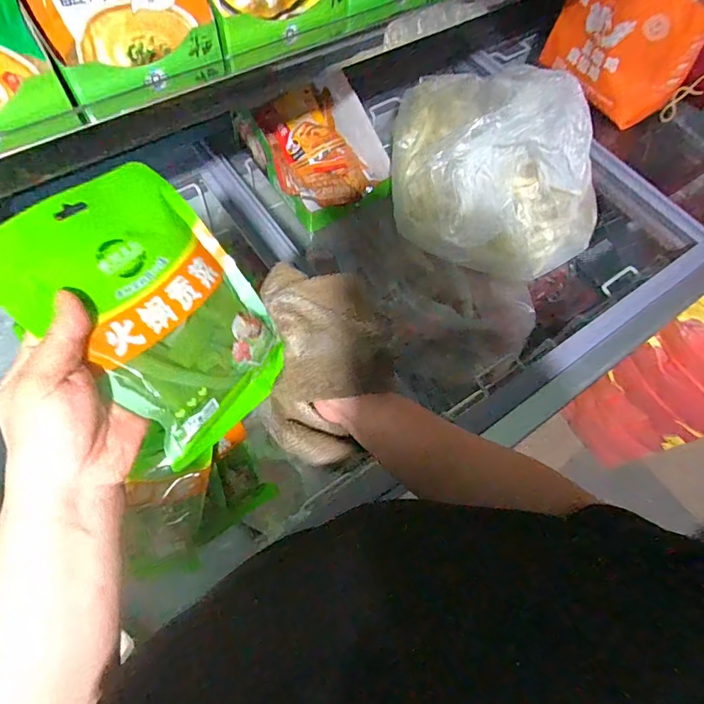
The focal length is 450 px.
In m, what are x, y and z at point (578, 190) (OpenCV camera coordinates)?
(0.350, -0.250, 0.702)

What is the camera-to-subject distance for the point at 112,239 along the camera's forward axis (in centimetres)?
29.9

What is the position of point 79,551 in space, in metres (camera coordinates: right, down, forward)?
(-0.158, 0.116, 0.262)

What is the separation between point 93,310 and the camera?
28.6 centimetres

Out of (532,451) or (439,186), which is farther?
(532,451)

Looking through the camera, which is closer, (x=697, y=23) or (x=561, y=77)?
(x=561, y=77)

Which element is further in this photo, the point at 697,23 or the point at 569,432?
the point at 569,432

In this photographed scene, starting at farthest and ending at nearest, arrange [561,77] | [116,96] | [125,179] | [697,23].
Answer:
[697,23]
[561,77]
[116,96]
[125,179]

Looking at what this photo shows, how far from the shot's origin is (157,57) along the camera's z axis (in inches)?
17.43

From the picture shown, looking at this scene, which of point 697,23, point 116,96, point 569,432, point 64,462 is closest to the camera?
point 64,462

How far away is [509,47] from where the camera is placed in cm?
105.1

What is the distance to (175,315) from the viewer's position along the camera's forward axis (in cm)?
30.9

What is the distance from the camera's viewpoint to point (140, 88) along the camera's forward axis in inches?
17.80

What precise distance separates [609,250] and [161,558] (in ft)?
3.296

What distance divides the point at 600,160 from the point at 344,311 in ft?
2.635

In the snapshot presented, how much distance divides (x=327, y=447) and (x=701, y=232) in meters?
0.786

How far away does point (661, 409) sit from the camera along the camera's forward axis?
1166 mm

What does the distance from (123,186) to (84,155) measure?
56.6 centimetres

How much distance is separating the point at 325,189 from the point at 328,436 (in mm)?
476

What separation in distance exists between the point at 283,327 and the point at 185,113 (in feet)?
1.953

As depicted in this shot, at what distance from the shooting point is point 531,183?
0.681 metres

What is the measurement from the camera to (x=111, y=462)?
0.272m

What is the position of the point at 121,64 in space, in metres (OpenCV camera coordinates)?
(-0.223, -0.278, 0.434)
